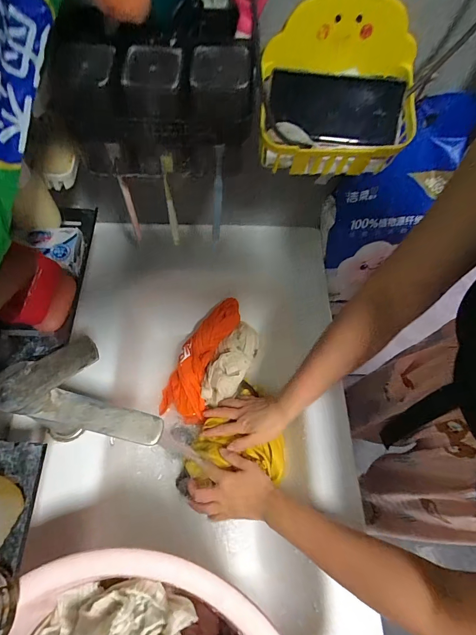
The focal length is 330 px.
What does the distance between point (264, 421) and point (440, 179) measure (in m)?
0.476

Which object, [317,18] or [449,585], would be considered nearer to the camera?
[449,585]

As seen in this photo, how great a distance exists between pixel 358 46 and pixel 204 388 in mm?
538

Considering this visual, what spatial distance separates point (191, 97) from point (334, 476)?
0.519 metres

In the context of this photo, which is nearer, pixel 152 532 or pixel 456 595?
pixel 456 595

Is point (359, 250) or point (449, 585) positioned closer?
point (449, 585)

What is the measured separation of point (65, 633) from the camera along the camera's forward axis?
29.8cm

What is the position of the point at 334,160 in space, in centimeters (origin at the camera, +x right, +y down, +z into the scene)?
(12.2, -20.0, 46.9)

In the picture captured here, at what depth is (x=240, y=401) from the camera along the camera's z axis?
58.9 cm

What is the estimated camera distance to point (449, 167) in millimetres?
573

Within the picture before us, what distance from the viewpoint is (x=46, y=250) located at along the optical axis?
0.411 m

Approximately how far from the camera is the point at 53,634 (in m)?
0.299

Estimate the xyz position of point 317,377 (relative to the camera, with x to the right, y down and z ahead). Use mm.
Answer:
(109, 88, 470)

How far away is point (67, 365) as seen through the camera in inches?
13.34

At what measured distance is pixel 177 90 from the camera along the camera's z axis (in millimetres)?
368

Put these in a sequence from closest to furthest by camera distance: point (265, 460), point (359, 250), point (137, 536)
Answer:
point (265, 460) → point (359, 250) → point (137, 536)

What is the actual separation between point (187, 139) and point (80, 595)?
509 mm

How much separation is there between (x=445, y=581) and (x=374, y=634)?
208 mm

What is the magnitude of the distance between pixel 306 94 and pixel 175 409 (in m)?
0.525

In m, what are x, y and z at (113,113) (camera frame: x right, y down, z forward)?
(-0.139, -0.220, 0.382)

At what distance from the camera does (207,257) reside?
71.3 cm

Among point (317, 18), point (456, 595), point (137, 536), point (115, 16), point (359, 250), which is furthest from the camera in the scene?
point (137, 536)

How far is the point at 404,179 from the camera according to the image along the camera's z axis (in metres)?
0.583
